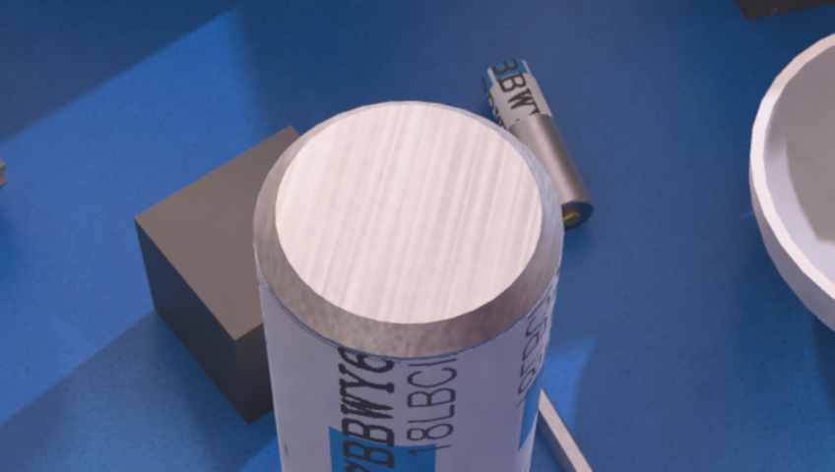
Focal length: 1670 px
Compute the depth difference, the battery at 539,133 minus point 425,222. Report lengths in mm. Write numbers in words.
one hundred sixty-one millimetres
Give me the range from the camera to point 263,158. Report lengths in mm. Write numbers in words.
four hundred two millimetres
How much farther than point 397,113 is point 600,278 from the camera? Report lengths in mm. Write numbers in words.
one hundred forty millimetres
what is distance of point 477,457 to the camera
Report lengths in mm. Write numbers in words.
three hundred eight millimetres
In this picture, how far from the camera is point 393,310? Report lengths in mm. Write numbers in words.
two hundred seventy millimetres
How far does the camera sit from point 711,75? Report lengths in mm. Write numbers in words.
four hundred seventy-two millimetres
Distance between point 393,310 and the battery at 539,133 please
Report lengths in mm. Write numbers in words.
one hundred seventy-nine millimetres
